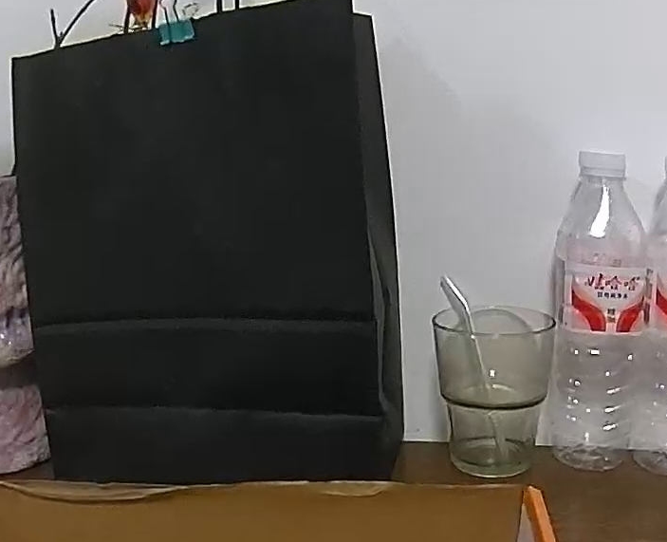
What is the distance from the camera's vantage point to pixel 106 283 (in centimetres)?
46.6

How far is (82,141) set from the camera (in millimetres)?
456

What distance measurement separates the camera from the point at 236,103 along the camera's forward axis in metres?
0.43

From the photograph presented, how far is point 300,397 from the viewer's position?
0.45 meters

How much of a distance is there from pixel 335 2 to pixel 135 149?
159 mm

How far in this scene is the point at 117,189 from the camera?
0.46m

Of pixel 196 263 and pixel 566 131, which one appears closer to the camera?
pixel 196 263

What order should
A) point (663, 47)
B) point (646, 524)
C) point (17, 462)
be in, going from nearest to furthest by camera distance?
point (646, 524), point (663, 47), point (17, 462)

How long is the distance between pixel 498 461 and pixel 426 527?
171 mm

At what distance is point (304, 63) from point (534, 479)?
0.32 meters

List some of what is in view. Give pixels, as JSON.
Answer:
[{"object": "glass", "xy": [492, 391]}]

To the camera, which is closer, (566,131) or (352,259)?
(352,259)

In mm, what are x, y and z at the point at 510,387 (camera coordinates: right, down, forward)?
(119, 75, 460)

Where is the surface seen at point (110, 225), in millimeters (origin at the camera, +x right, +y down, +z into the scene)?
(-147, -35, 460)

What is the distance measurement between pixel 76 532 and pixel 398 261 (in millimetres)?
303

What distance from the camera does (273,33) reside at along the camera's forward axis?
412 millimetres

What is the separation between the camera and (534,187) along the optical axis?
50.3 centimetres

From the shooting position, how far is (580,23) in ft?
1.54
